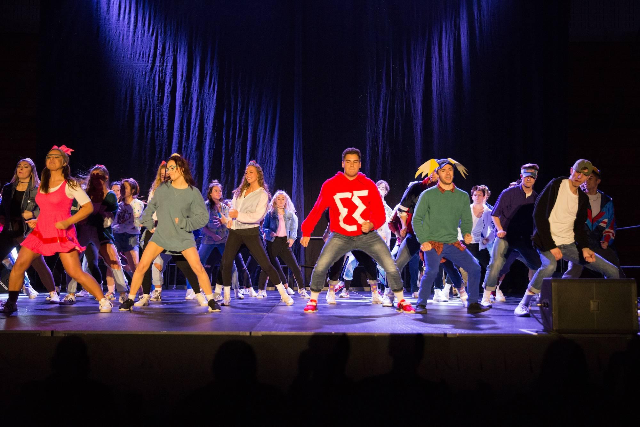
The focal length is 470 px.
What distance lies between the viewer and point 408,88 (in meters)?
9.59

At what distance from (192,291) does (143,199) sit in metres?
3.51

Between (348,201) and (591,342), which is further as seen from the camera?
(348,201)

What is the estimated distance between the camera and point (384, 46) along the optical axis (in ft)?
31.6

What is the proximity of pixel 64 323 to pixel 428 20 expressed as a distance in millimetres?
8779

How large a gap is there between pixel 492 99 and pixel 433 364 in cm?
770

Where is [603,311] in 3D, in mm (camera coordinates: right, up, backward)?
(2033, -699, -3334)

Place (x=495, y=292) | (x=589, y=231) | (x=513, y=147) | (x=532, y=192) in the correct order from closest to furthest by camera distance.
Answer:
(x=589, y=231), (x=532, y=192), (x=495, y=292), (x=513, y=147)

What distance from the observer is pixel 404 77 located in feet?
31.5

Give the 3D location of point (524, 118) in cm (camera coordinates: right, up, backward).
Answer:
(418, 194, -954)

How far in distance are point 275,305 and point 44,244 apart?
2.67 m

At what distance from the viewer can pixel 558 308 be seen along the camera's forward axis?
3.36m

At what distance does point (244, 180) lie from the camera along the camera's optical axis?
5.92 m

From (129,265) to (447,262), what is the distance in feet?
15.7

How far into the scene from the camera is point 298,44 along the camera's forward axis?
9.56 metres

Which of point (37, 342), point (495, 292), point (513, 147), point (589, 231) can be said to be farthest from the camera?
point (513, 147)

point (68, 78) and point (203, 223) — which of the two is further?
point (68, 78)

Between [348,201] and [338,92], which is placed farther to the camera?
[338,92]

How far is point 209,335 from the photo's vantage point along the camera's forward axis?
327cm

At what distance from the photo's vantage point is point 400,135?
962cm

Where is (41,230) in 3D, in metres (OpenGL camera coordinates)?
(-2.74, -0.17, -4.58)

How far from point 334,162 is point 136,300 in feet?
16.1

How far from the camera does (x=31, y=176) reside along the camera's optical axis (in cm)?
576
